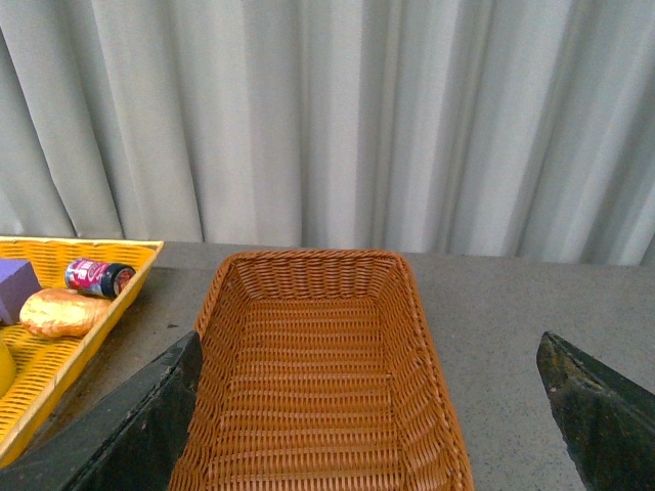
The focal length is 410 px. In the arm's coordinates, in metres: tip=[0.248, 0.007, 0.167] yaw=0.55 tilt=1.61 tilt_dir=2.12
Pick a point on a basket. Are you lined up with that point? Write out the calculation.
Basket: at (318, 378)
Spot straight below the gripper: below the picture
Error right in the picture ≈ -0.023 m
Error up in the picture ≈ 0.240 m
Picture right, in the arm's axes = (cos(yaw), sin(yaw)) = (cos(0.55), sin(0.55)) = (0.853, 0.523)
Picture up, in the arm's axes = (-sin(yaw), cos(yaw)) = (-0.523, 0.853)
Move = error right × picture right + error up × picture up = -0.023 × (0.853, 0.523) + 0.240 × (-0.523, 0.853) = (-0.145, 0.193) m
Goal = tip + move = (0.248, 0.007) + (-0.145, 0.193) = (0.103, 0.200) m
Distance to move = √((-0.145)² + 0.193²) = 0.241 m
Lined up (within 0.02 m)? 0.241 ≥ 0.02, so no
